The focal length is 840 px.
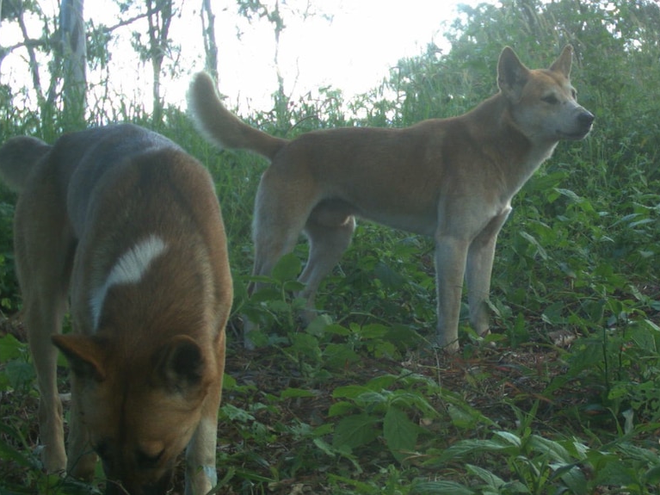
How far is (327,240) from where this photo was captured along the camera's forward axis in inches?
242

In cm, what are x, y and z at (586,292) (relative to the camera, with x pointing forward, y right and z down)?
(560, 171, 30)

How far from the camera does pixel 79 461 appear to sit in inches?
126

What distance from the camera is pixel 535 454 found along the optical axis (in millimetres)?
2687

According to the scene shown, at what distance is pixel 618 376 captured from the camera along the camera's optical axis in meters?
3.52

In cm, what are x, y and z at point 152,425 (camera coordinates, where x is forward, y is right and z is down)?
(239, -51, 51)

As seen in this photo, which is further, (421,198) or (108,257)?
(421,198)

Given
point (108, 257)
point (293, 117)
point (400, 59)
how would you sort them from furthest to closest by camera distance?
point (400, 59) → point (293, 117) → point (108, 257)

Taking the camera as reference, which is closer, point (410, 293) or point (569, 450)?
point (569, 450)

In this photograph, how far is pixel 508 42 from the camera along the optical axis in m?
9.58

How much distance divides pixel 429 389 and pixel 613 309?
0.98m

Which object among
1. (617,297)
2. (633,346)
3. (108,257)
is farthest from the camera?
(617,297)

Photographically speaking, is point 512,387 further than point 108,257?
Yes

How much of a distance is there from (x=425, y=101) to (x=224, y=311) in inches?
249

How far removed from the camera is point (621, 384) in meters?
3.26

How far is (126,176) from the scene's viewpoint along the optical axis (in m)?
3.21

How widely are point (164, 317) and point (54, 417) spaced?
4.20 ft

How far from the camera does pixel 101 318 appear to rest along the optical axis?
2594 mm

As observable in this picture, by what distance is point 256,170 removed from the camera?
24.8ft

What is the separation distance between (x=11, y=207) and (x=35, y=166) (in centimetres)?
242

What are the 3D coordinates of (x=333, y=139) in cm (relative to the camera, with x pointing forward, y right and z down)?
(602, 2, -78)

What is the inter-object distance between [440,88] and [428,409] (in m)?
6.64

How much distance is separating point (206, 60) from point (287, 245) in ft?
26.7
